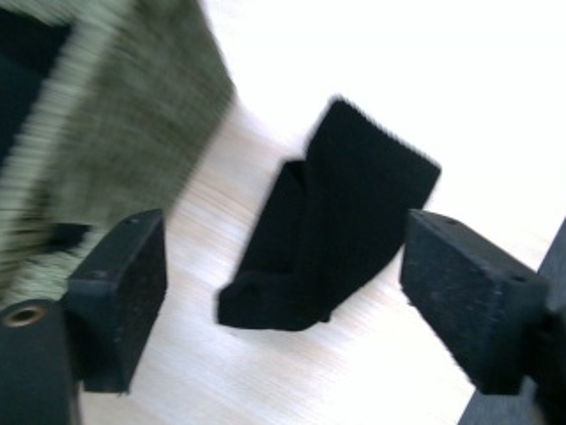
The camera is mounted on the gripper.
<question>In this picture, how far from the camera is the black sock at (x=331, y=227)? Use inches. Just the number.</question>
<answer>8.3</answer>
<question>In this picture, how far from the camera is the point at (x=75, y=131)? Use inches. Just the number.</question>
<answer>4.0</answer>
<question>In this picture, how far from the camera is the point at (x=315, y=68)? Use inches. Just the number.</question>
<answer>8.5</answer>
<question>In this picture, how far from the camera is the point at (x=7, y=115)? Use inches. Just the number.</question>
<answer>8.0</answer>
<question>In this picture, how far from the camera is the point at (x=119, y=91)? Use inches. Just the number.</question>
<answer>4.4</answer>
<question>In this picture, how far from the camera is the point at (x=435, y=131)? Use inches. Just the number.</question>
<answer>8.4</answer>
